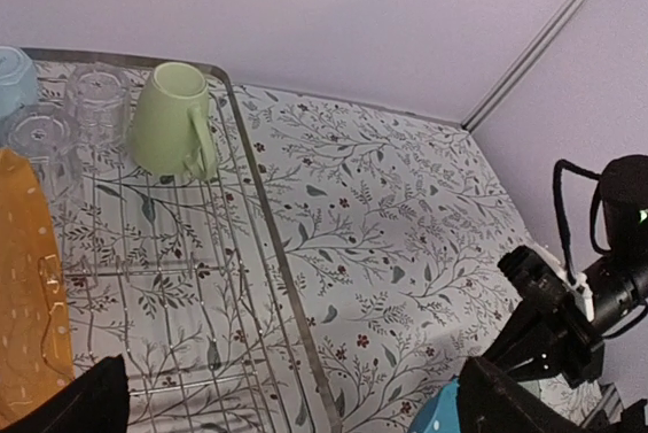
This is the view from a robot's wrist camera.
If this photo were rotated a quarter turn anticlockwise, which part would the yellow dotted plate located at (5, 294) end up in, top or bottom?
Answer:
bottom
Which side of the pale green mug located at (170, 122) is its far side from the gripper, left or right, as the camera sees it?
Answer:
left
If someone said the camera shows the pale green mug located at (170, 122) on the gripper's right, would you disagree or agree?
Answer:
disagree
